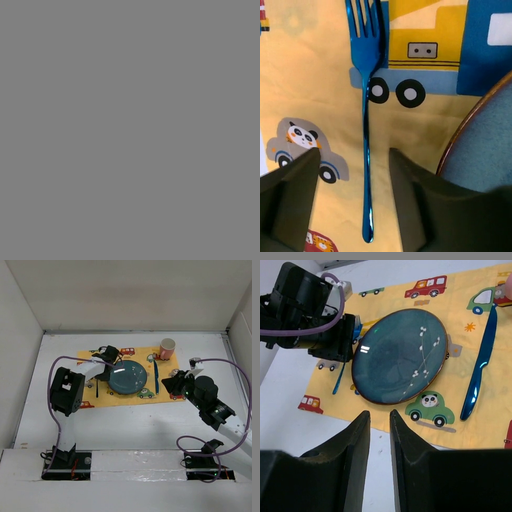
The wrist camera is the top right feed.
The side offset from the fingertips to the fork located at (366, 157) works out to 0.010 m right.
